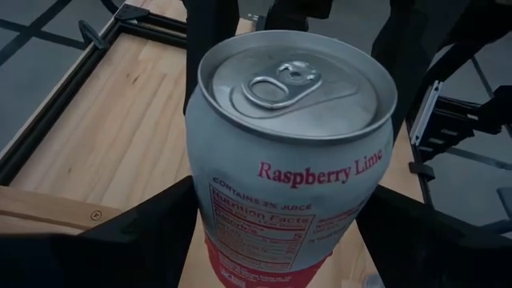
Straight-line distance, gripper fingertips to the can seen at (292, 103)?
5.3 centimetres.
